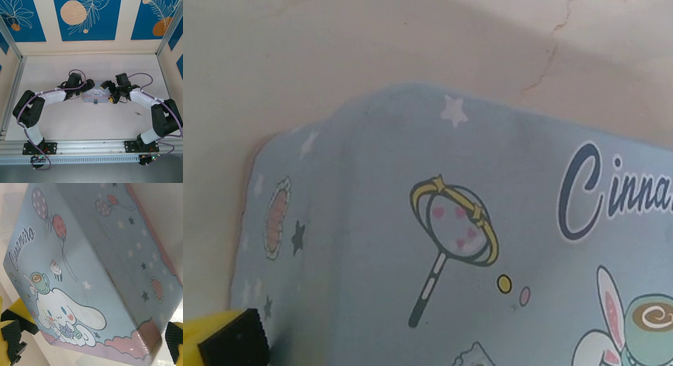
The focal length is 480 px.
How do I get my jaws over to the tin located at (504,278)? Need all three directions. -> Right by 0.1 centimeters, then up by 0.8 centimeters, then forward by 0.6 centimeters.
